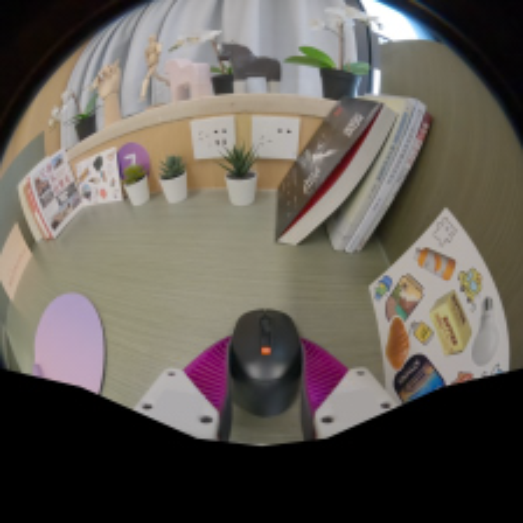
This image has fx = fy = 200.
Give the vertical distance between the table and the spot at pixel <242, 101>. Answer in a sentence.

Its height is 19.7 cm.

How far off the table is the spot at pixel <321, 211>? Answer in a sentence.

Its height is 6.6 cm.

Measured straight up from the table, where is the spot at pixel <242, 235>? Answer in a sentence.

It's 0.0 cm up.

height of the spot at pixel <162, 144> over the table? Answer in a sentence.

It's 12.3 cm up.

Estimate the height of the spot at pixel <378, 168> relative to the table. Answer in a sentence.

Its height is 13.9 cm.

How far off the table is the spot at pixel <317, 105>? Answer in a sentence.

It's 19.6 cm up.

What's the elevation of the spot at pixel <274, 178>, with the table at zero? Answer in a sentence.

Its height is 2.8 cm.

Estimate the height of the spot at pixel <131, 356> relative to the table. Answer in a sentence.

It's 0.0 cm up.

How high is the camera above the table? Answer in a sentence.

It's 20.5 cm up.

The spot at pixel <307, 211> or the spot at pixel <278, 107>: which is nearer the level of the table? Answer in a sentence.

The spot at pixel <307, 211> is lower.

